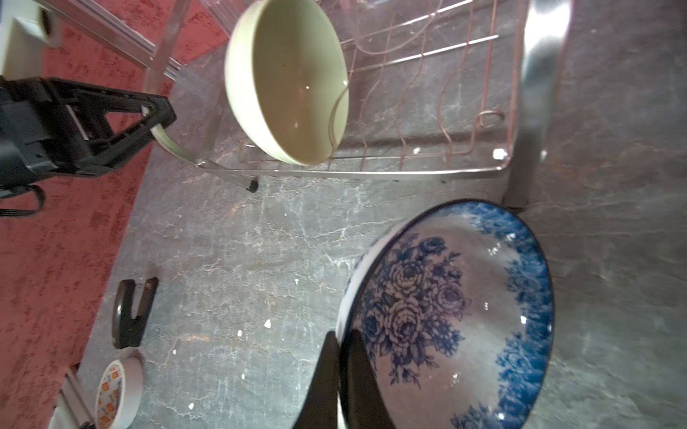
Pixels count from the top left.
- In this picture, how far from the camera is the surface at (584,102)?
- 17.7 centimetres.
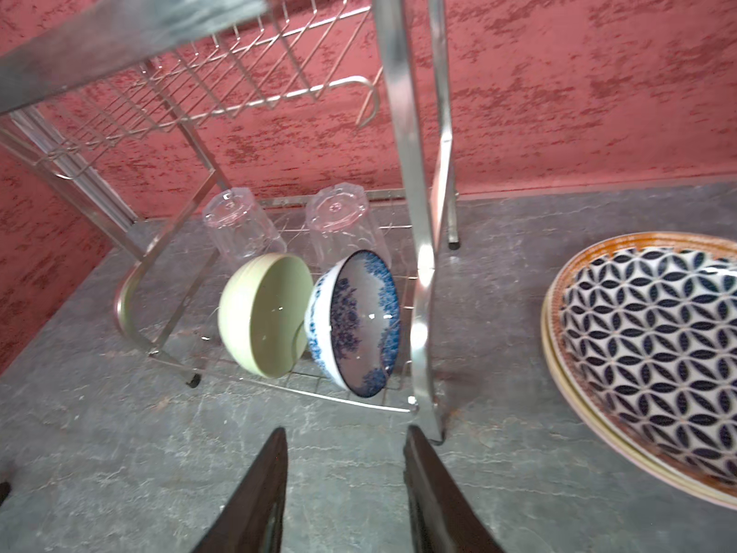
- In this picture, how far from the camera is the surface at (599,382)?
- 27.7 centimetres.
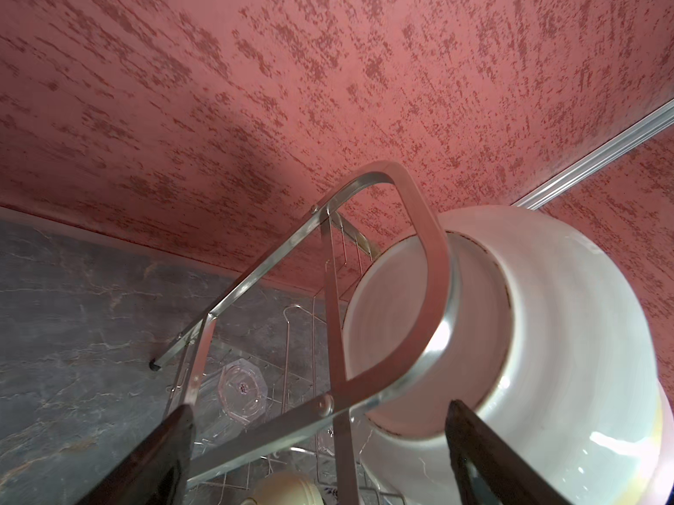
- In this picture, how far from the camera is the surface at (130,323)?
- 39.8 centimetres.
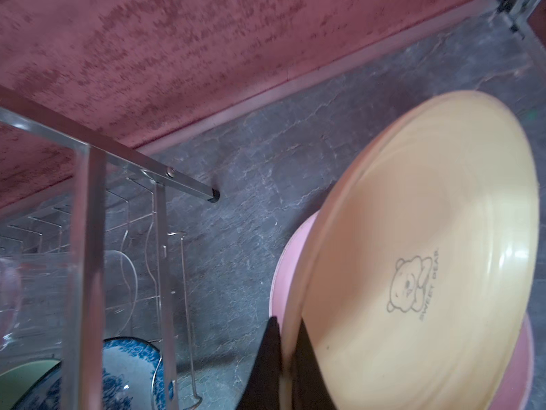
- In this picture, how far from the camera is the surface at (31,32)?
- 19.7 centimetres.
